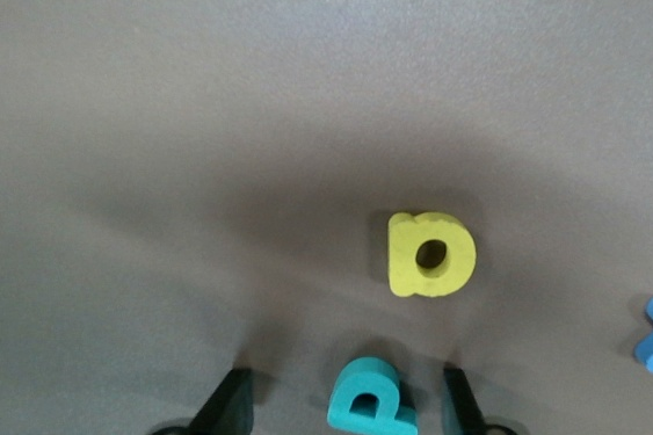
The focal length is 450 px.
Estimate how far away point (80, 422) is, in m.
0.156
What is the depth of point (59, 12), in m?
0.114
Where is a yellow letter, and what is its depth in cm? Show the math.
Pixel: (432, 233)
Edges: (389, 254), (474, 254)
Size in the image = 474 - 389 = 85 px
True size: about 2.5 cm
Distance from the camera = focal length * true size / size in the image = 450 * 2.5 / 85 = 13.2 cm
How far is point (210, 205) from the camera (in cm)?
13.1
